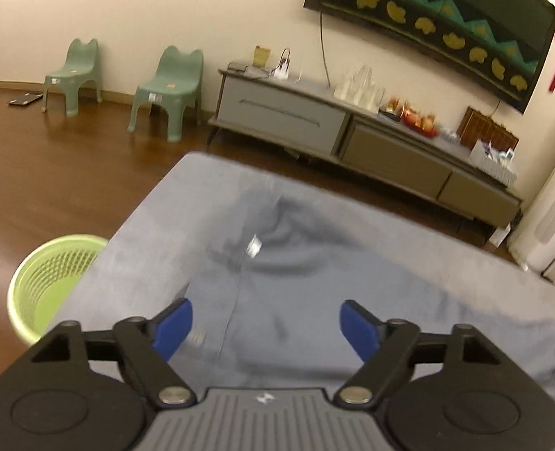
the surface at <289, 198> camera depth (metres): 0.53
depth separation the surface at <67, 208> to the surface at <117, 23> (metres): 0.46
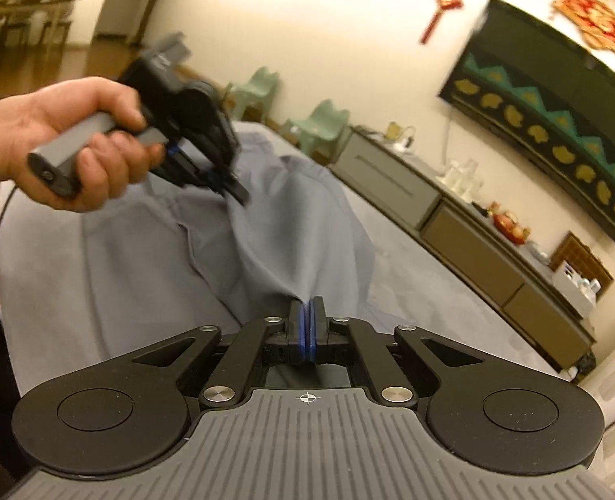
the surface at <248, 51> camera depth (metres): 2.13
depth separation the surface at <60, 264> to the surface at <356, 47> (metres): 1.36
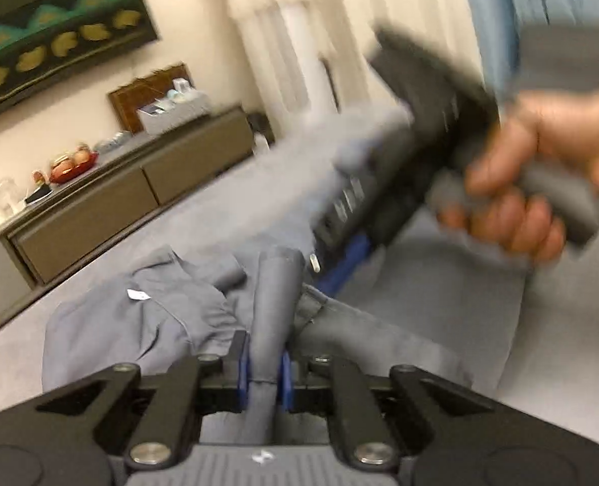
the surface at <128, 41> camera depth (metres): 1.51
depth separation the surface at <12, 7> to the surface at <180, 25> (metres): 0.72
